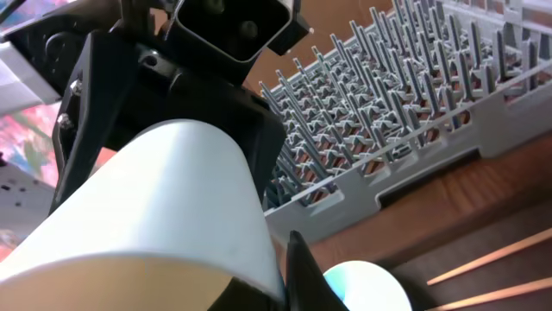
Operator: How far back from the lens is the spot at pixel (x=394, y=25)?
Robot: Depth: 60.7 centimeters.
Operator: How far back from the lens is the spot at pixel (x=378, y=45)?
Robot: Depth: 57.7 centimeters.
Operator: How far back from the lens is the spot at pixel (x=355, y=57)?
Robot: Depth: 67.4 centimeters.
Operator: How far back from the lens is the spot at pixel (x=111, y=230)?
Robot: Depth: 6.6 centimeters.
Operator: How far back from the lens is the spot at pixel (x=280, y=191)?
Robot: Depth: 50.1 centimeters.
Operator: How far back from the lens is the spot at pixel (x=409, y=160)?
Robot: Depth: 36.4 centimeters.
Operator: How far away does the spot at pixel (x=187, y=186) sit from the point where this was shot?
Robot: 8.4 centimeters or so.
